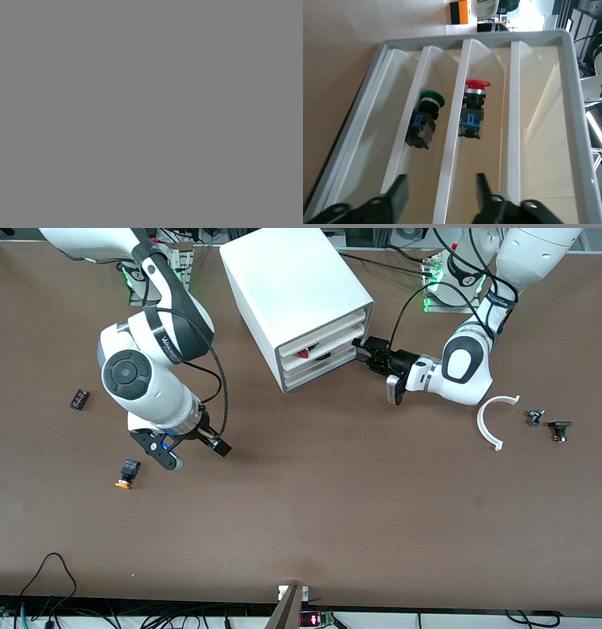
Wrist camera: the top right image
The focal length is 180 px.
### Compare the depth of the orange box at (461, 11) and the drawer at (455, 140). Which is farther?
orange box

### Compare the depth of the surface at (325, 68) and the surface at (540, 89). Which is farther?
surface at (540, 89)

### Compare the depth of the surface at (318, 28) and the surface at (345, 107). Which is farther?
surface at (345, 107)

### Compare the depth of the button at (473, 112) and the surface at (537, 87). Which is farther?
surface at (537, 87)

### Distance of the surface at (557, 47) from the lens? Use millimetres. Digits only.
248

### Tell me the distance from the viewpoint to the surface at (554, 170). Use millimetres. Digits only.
237

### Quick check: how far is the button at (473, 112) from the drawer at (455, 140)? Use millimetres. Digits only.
52

